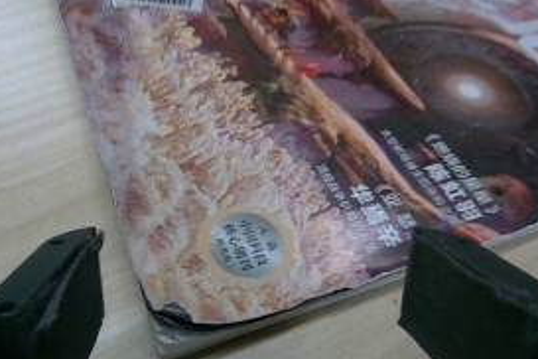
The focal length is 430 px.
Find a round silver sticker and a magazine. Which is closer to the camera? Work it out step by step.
Round silver sticker: pixel (245, 239), depth ≈ 13.7 cm
Magazine: pixel (322, 117), depth ≈ 16.9 cm
Compare the depths: 13.7 < 16.9
Closer to the camera: round silver sticker
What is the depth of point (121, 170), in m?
0.150
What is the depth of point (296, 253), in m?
0.136
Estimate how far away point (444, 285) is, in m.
0.082
